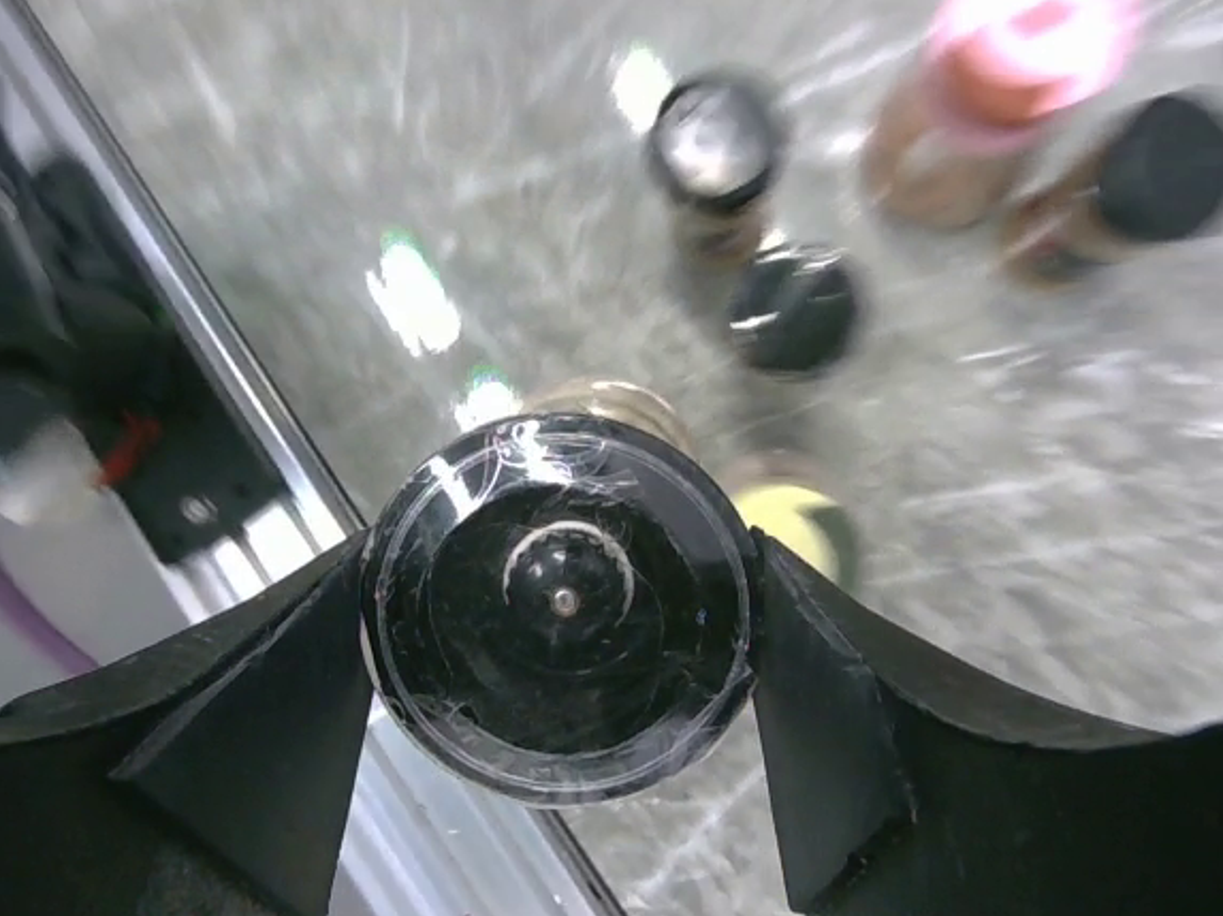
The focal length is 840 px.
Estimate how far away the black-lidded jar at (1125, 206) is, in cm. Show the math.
Physical span ≈ 3.2 cm
Opposite edges: (1085, 156), (1156, 244)
Span in pixels = √((1156 - 1085)² + (244 - 156)²) = 113 px
Distance from the camera = focal length · physical span / span in pixels = 840 · 3.2 / 113 = 23.8 cm
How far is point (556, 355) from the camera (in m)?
0.36
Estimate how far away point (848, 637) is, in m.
0.09
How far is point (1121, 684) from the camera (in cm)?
32.8
